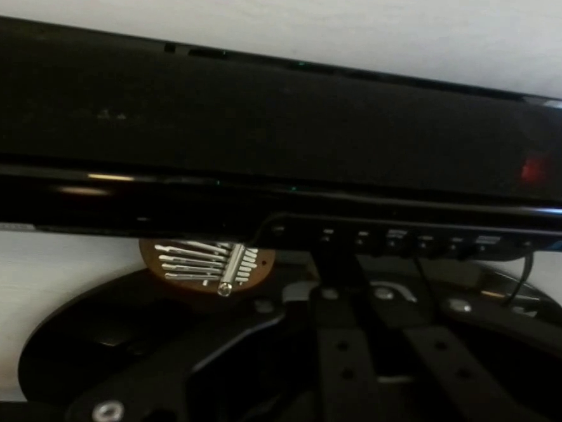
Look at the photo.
(1) What's the camera depth reading for the small thumb piano seen at (x=208, y=268)? Give it in mm. Just the number.
Solution: 226
(2) Which one is less deep in the scene, the soundbar seen at (x=194, y=114) or the spot at (x=166, y=286)?
Solution: soundbar seen at (x=194, y=114)
(3) Distance of the spot at (x=105, y=328) from the lens? Give it in mm. Just the number.
Solution: 261
(4) Which of the two, the spot at (x=440, y=63) or the spot at (x=135, y=388), is further from the camera?
Solution: spot at (x=440, y=63)
(5) How much distance separates the camera from the spot at (x=341, y=419)? Give it in mm. Just the number.
Solution: 75
(6) From this vantage point, how far off is the spot at (x=199, y=307)? Give it in mm. Just the number.
Solution: 266
(7) How far away from the viewer does the spot at (x=524, y=21) sit? Give it in mm. Just the number.
Solution: 234
